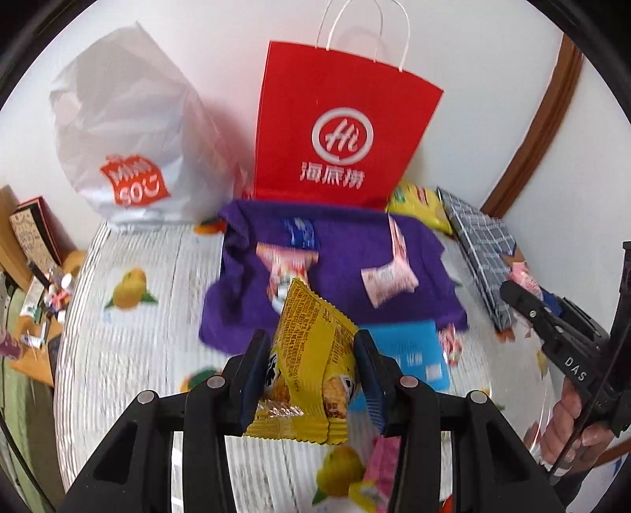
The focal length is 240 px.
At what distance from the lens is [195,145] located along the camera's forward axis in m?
0.241

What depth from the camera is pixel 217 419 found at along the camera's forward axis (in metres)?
0.060

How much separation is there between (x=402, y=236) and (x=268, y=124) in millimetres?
269

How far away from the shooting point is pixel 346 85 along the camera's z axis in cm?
22.4

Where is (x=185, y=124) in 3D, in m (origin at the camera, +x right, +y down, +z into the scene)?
(-0.144, -0.171, 0.211)

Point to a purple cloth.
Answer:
(347,245)

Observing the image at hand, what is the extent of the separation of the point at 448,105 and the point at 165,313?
2.031 feet

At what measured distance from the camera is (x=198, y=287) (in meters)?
0.289

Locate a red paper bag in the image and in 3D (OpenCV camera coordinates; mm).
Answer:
[339,134], at (38, -186, 284)

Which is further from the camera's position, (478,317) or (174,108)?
(478,317)

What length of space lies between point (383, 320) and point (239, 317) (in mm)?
187

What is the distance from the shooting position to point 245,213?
0.353 m

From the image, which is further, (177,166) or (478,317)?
(478,317)

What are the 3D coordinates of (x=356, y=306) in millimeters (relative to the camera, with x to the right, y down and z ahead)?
(61, 43, 320)

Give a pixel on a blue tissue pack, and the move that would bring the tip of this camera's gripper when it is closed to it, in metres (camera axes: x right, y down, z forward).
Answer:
[410, 351], offset (0.106, 0.047, 0.102)

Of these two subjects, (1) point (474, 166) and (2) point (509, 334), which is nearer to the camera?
(2) point (509, 334)

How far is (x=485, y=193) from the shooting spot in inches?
22.39

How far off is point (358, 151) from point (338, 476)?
1.339 ft

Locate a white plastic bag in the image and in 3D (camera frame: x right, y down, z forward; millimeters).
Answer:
(130, 134), at (-193, -149, 172)

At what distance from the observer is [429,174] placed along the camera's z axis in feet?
1.637

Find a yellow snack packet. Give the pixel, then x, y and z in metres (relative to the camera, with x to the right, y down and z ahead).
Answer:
(312, 355), at (0.000, 0.032, 0.092)

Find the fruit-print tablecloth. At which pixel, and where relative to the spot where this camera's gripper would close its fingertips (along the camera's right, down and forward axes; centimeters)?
(130, 336), offset (-22.1, 4.1, 9.9)

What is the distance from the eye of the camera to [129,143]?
0.181 m
